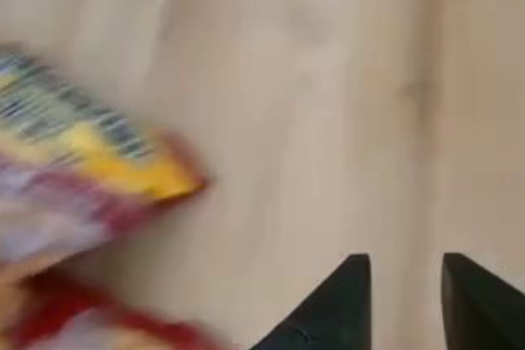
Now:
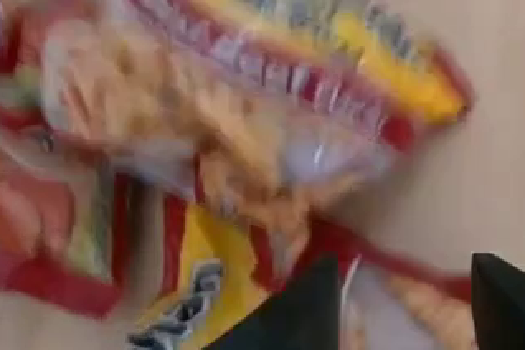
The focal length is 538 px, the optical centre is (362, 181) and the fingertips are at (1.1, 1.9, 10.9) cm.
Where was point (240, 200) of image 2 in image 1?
out of view
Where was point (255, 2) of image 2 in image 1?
[5, 123]
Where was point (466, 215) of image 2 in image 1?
[203, 273]
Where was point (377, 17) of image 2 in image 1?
[107, 127]
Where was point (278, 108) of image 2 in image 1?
[3, 203]
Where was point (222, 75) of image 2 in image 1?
out of view
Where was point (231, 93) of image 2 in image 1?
out of view
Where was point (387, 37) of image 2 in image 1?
[113, 142]
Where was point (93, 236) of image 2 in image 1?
out of view
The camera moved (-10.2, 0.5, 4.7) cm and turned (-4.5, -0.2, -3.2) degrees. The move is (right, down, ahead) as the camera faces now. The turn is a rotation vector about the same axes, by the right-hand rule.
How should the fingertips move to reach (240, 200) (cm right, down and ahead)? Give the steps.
Match in image 1: out of view, so can't triangulate
Estimated depth ≈ 13.6 cm
Right of the camera = (x - centre x) · depth / focal length = (240 - 362) · 13.6 / 538 = -3.1 cm
Down from the camera = (y - centre y) · depth / focal length = (200 - 181) · 13.6 / 538 = 0.5 cm
Offset = (right, down, depth) - fingertips = (-3.1, 0.5, 13.6) - (1.1, 1.9, 10.9) = (-4.2, -1.4, 2.7) cm
Would the fingertips close on that exact spot? no
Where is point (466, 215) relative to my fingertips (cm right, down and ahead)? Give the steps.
Match in image 1: (203, 273)
Lens distortion: small
With the camera's turn undone = (203, 273) rotated by (4.5, 0.2, 3.2) degrees = (203, 221)
Shift in x = 203 - 466 = -263 px
Pixels from centre = 203 - 362 = -159 px
Depth = (focal length · move right - pixels from centre · move ahead) / shift = (538 · (-10.2) - (-159) · 4.7) / (-263) = (-5487.6 - (-747.3)) / (-263) = -4740.3 / (-263) = 18.0 cm
Right of the camera = (x - centre x) · depth / focal length = (466 - 362) · 18.0 / 538 = 3.5 cm
Down from the camera = (y - centre y) · depth / focal length = (215 - 181) · 18.0 / 538 = 1.1 cm
Offset = (right, down, depth) - fingertips = (3.5, 1.1, 18.0) - (1.1, 1.9, 10.9) = (2.4, -0.8, 7.1) cm
Would the fingertips close on that exact spot? no
